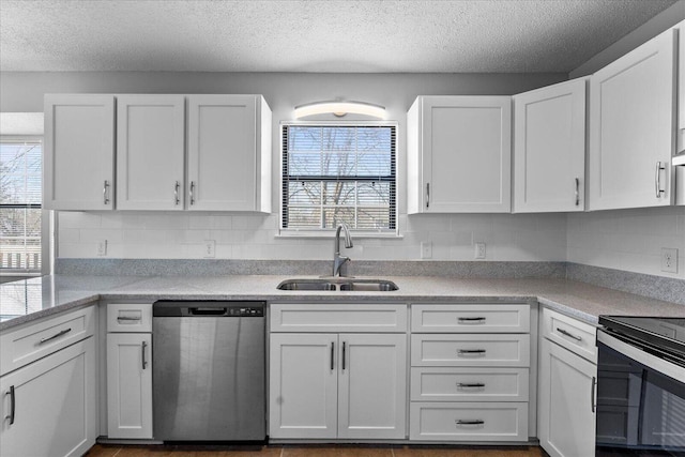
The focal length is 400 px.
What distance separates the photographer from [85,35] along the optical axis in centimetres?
239

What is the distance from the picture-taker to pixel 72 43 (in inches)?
97.8

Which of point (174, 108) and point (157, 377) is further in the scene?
point (174, 108)

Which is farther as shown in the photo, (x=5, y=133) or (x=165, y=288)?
(x=5, y=133)

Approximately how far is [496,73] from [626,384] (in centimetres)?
228

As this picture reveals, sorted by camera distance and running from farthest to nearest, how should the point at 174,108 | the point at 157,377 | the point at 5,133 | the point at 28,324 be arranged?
the point at 5,133 → the point at 174,108 → the point at 157,377 → the point at 28,324

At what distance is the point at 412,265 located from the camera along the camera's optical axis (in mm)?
2902

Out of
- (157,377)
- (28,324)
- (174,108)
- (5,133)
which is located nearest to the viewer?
(28,324)

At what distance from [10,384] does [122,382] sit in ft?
2.12

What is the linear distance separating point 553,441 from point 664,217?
1.29m

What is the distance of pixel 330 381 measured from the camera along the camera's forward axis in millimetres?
2199

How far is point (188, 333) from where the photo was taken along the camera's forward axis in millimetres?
2160

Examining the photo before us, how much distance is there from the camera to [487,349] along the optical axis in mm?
2199

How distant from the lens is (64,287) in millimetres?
2355

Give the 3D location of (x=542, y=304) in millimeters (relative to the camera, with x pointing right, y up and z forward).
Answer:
(1093, -416, 2176)

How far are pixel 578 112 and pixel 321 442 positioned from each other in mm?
2344

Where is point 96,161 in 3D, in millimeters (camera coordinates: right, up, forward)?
(-1597, 438, 2584)

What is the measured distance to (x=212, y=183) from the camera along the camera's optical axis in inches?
102

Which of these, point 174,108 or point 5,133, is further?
point 5,133

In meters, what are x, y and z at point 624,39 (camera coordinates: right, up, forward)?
(1.68, 1.13, 2.37)

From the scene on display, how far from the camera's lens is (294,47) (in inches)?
99.5

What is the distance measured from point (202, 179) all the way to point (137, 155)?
0.45 meters

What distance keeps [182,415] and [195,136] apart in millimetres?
1667
